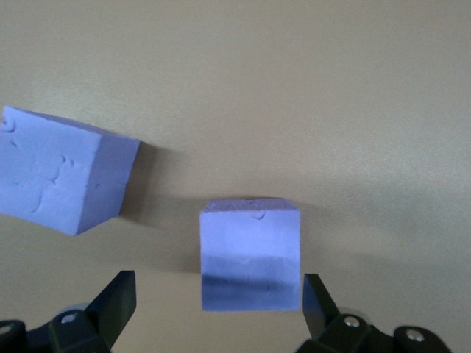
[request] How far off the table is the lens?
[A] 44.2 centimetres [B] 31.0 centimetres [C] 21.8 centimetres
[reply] C
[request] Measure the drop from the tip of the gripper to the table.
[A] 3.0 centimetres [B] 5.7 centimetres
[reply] B
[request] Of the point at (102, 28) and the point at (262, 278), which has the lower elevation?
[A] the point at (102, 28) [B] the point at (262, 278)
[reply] A
